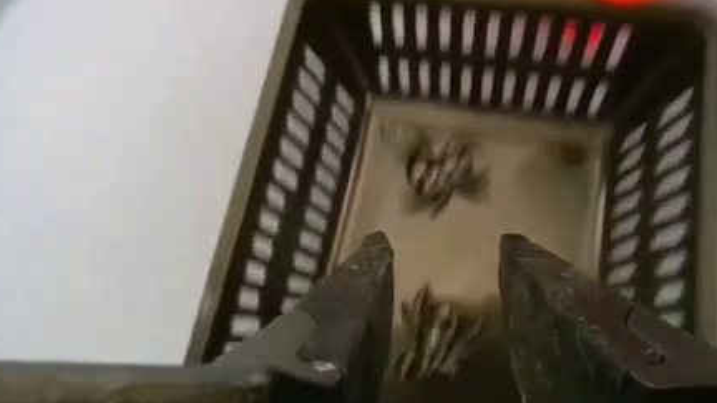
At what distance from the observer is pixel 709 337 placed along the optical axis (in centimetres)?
10.9

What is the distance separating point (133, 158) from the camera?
21.0cm

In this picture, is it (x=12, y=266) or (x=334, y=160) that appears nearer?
(x=334, y=160)

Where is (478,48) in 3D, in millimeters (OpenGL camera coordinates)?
(36, 45, -156)

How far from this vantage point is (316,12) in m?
0.15

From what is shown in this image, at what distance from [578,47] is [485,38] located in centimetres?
2.6

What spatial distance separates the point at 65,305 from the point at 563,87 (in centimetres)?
18.8

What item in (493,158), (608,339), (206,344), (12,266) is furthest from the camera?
(12,266)

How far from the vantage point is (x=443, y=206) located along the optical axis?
180 millimetres

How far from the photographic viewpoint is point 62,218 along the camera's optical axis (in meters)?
0.21

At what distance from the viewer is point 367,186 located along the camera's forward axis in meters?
0.19

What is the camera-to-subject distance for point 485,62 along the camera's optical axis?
0.16 m

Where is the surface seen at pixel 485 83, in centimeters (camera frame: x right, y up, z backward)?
(4.1, 3.8, -17.0)

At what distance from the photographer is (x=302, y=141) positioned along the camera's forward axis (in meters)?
0.16

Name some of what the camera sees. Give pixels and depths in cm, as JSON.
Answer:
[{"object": "black basket", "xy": [483, 179], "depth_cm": 17.9}]

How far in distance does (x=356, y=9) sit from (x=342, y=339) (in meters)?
0.11

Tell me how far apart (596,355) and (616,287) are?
98mm

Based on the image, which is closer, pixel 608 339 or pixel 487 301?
pixel 608 339
